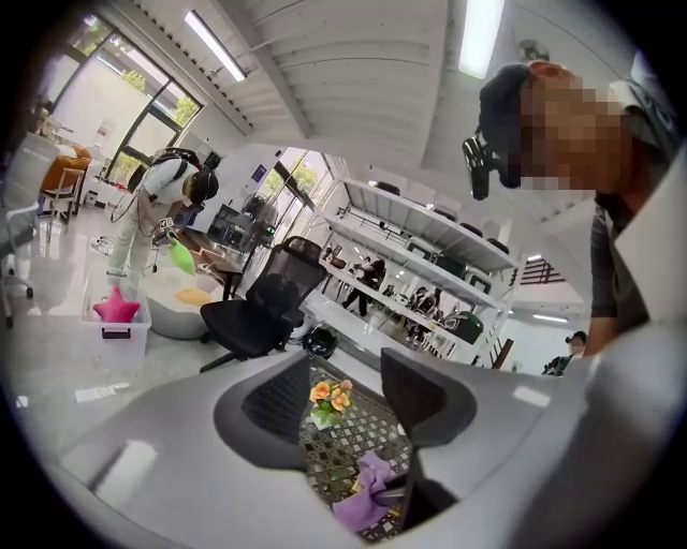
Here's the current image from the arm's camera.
> Figure out the depth difference between the black office chair at pixel (259, 312) and the closer surface at (327, 418)
Don't use digits.
Eighty-five centimetres
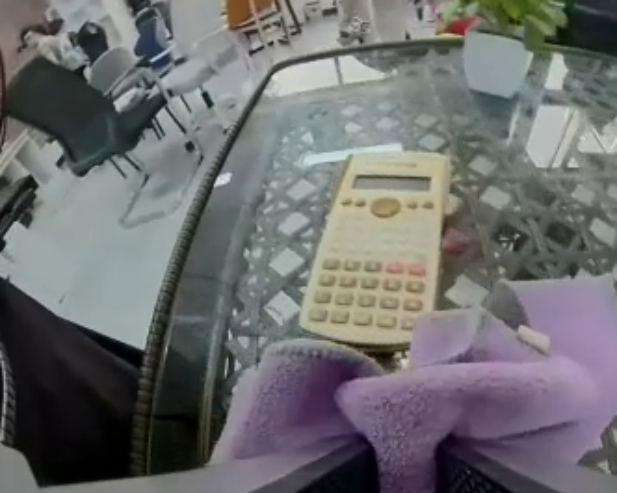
> Figure out the depth difference between the surface at (160, 352) and the closer calculator at pixel (378, 246)
Don't use digits.
Four centimetres
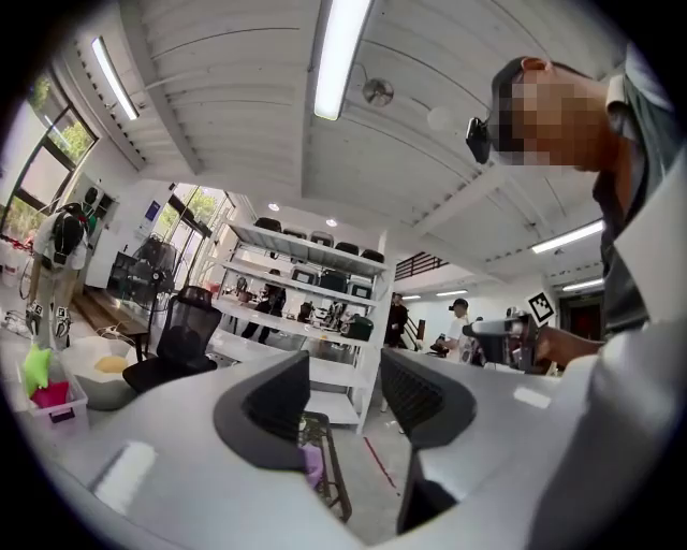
> Figure out the depth difference between the surface at (403, 200) and the closer surface at (434, 144)
Don't use digits.
Eighty-nine centimetres
